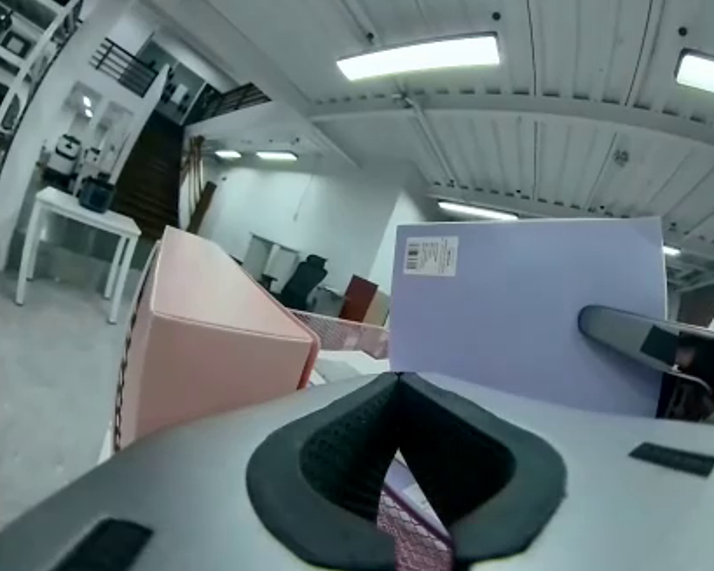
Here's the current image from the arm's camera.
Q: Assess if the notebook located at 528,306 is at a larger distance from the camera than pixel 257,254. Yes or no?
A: no
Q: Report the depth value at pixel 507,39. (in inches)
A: 43.6 inches
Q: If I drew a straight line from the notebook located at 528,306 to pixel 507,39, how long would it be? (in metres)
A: 2.048 metres
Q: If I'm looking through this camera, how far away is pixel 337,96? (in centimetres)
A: 260.0 centimetres
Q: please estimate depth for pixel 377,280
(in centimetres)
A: 368.4 centimetres
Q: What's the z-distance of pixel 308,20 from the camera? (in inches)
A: 61.7 inches
